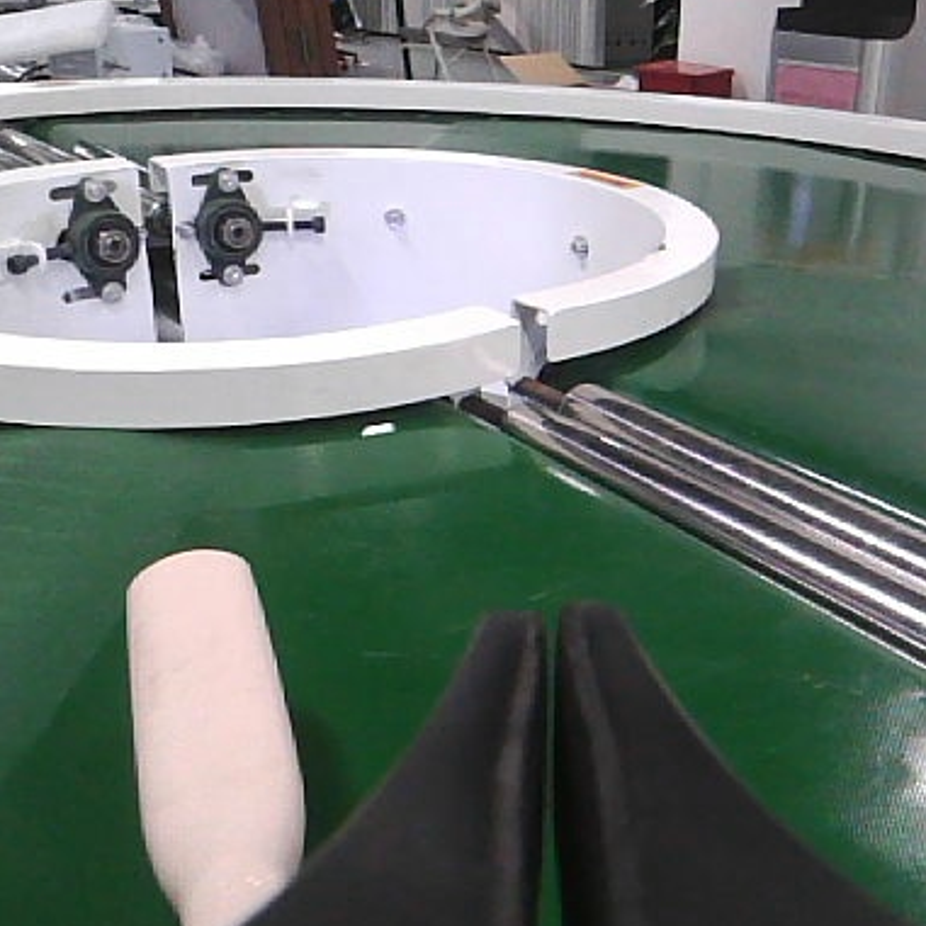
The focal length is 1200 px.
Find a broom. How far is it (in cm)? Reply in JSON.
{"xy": [215, 740], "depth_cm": 30.0}
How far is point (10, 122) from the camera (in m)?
1.490
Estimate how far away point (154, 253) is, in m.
1.089
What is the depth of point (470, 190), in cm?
113.5
